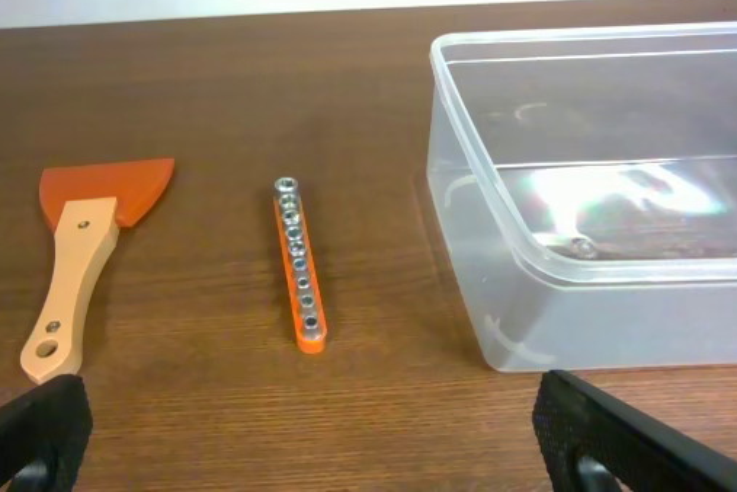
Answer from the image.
- Taking the pale wooden handle seen at (86, 230) as the reference point, is the container seen at (602, 159) to the right or to the left in the picture?
- Right
- If the fingertips moved straight toward the wooden-handled orange scraper seen at (99, 195) and could travel 10 centimetres, would they fall short of it?
- Yes
- Does the gripper undershoot the pale wooden handle seen at (86, 230) with its fingertips when it advances 10 centimetres in its pointing direction?
- Yes
